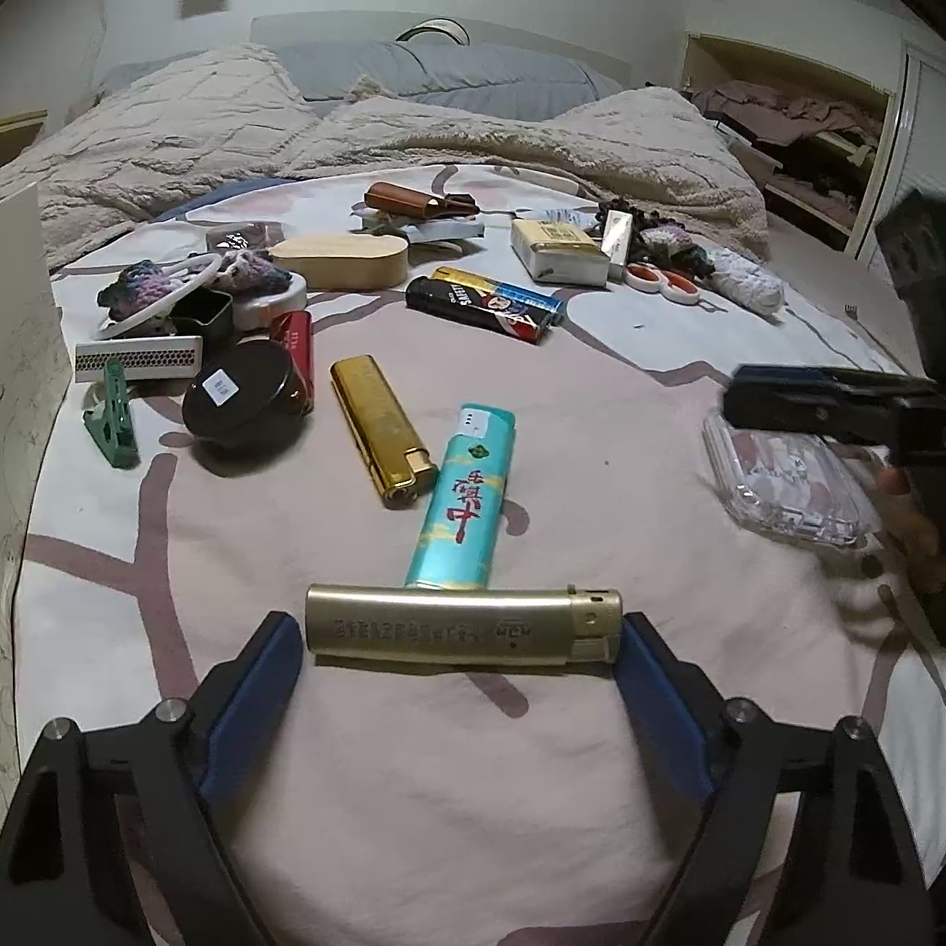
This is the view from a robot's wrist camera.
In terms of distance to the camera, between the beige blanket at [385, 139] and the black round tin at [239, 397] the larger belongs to the beige blanket.
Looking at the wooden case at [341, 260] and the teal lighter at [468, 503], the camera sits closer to the teal lighter.
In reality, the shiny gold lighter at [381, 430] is 2.1 cm wide.
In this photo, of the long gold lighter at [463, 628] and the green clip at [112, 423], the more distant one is the green clip.
